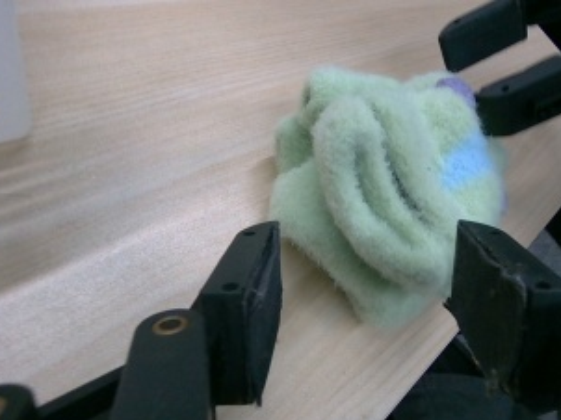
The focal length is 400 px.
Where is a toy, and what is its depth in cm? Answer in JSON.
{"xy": [391, 190], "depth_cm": 12.9}
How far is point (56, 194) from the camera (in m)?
0.121
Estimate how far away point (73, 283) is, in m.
0.113
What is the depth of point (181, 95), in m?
0.159
